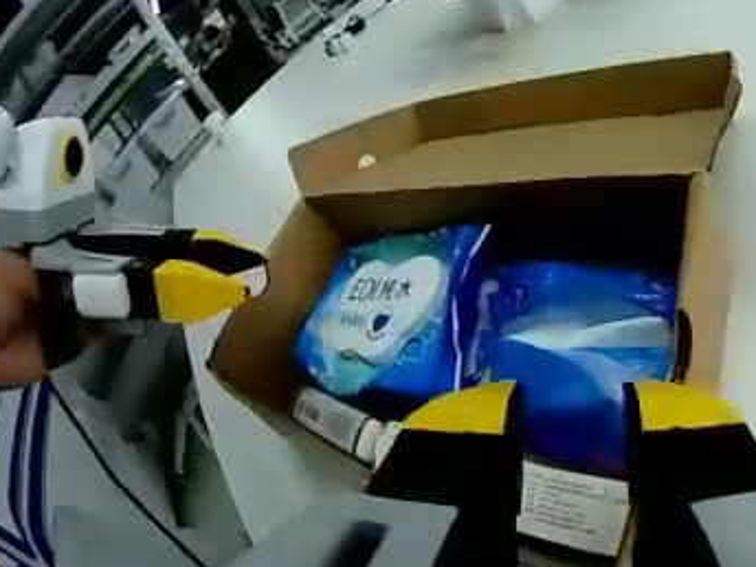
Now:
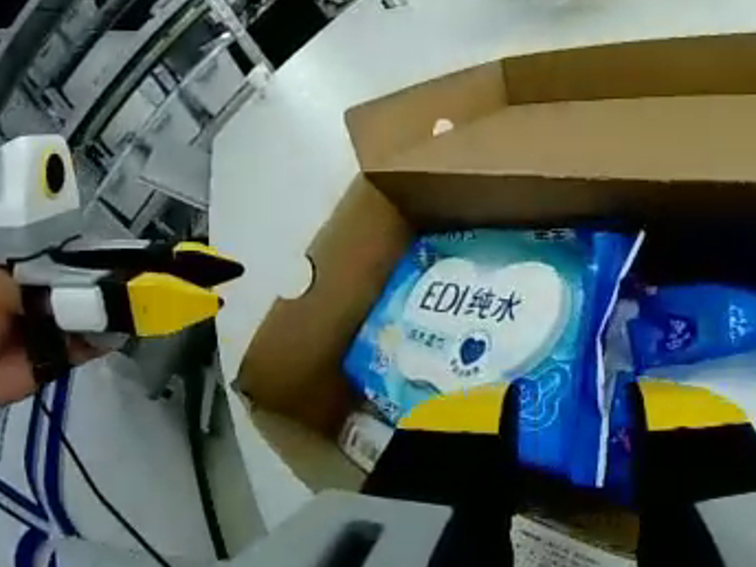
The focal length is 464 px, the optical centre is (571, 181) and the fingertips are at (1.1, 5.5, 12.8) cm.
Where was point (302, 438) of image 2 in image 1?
[261, 411]
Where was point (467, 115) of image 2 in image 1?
[386, 151]
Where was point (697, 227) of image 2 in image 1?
[529, 219]
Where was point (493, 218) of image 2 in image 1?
[399, 227]
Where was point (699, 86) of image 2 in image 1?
[568, 115]
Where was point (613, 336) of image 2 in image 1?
[479, 305]
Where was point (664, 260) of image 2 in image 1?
[515, 247]
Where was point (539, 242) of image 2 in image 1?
[427, 241]
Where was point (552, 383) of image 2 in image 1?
[432, 338]
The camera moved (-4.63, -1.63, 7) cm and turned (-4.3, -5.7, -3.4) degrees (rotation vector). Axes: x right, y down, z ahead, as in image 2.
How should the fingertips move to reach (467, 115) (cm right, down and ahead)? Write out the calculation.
In image 1: (386, 151)
Lens distortion: too large to triangulate
Depth by eye ≈ 33.1 cm
Right of the camera ≈ -7.6 cm
Down from the camera ≈ -4.8 cm
Offset = (right, down, depth) - fingertips = (-7.6, -4.8, 33.1) - (1.1, 5.5, 12.8) = (-8.7, -10.3, 20.3) cm
Would closing now pinch that exact spot? no
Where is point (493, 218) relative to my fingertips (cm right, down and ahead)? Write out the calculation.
In image 1: (399, 227)
Lens distortion: too large to triangulate
Depth by eye ≈ 22.5 cm
Right of the camera = (x - centre x) * depth / focal length = (493 - 571) * 22.5 / 464 = -3.8 cm
Down from the camera = (y - centre y) * depth / focal length = (218 - 181) * 22.5 / 464 = 1.8 cm
Offset = (right, down, depth) - fingertips = (-3.8, 1.8, 22.5) - (1.1, 5.5, 12.8) = (-4.9, -3.7, 9.7) cm
Would closing now pinch that exact spot? no
